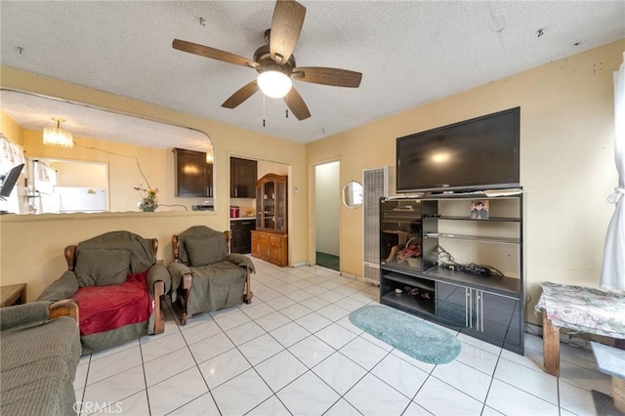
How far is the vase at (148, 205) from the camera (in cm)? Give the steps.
Opposite edges: (138, 205), (158, 205)
Actual span ≈ 26.9 cm
Span in the image = 158 − 138 = 20 px
Focal length ≈ 220 px
Distance = focal length × actual span ÷ span in the image = 220 × 26.9 ÷ 20 = 295.9 cm
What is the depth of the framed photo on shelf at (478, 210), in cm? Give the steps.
Opposite edges: (470, 209), (488, 209)
Actual span ≈ 19.0 cm
Span in the image = 488 − 470 = 18 px
Distance = focal length × actual span ÷ span in the image = 220 × 19.0 ÷ 18 = 232.2 cm
